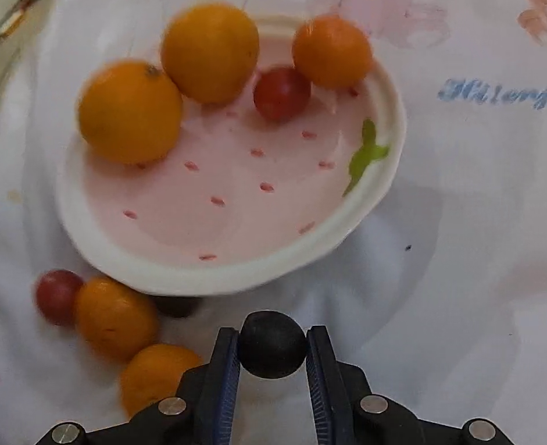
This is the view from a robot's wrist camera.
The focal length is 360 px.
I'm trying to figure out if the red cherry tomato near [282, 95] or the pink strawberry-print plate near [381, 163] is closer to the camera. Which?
The pink strawberry-print plate.
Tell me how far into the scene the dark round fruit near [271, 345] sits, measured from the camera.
11.0 centimetres.
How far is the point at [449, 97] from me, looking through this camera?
18.5 centimetres.
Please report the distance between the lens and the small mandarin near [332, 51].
16.7 centimetres.
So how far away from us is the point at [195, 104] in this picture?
22.2 centimetres.
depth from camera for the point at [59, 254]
18.7 centimetres.
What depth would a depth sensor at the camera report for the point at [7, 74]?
129.1 centimetres.
